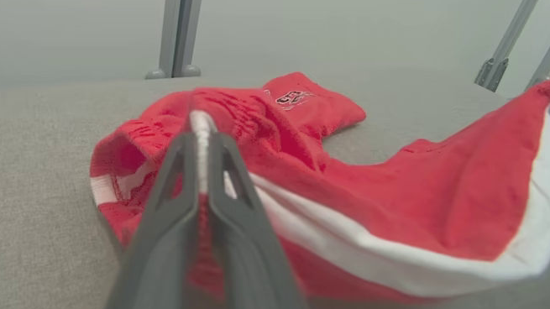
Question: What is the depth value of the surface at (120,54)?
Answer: Around 641 mm.

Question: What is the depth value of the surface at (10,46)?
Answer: Around 533 mm.

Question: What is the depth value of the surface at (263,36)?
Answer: Around 787 mm.

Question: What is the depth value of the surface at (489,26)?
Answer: Around 1143 mm.

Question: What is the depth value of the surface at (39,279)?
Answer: Around 201 mm.

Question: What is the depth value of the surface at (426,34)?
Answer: Around 1030 mm.

